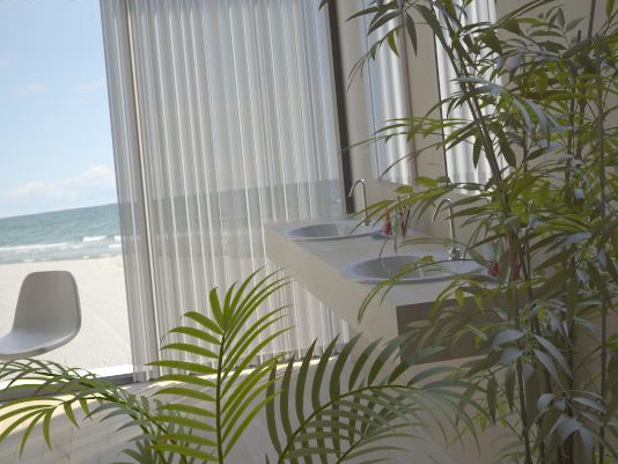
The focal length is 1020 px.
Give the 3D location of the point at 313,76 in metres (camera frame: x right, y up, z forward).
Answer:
(0.02, 0.83, 5.41)

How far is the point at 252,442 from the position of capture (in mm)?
4371

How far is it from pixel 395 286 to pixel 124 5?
2577 millimetres

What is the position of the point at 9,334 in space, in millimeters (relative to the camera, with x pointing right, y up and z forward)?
(-1431, -486, 5004)

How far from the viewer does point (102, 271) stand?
15559mm

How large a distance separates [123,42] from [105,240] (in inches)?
416

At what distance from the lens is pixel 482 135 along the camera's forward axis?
5.71 feet

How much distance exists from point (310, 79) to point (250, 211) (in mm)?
771

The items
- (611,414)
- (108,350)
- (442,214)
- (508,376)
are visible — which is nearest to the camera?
(611,414)

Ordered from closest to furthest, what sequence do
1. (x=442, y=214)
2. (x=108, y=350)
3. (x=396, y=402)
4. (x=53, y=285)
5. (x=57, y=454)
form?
1. (x=396, y=402)
2. (x=442, y=214)
3. (x=57, y=454)
4. (x=53, y=285)
5. (x=108, y=350)

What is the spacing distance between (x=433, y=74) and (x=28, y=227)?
1218 centimetres

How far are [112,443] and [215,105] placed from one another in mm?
1784

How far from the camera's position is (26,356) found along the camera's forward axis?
15.3ft

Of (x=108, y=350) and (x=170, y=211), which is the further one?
(x=108, y=350)

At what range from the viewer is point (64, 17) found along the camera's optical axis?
15.0 m

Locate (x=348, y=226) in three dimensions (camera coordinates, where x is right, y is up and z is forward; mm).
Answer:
(190, 30, 4906)

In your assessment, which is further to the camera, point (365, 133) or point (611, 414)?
point (365, 133)

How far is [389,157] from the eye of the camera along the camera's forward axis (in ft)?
15.5

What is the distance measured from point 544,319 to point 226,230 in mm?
3466

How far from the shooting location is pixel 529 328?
2039 mm

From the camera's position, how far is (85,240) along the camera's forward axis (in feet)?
50.8

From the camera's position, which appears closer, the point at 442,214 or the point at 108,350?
the point at 442,214

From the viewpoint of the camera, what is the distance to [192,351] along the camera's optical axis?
5.18 feet
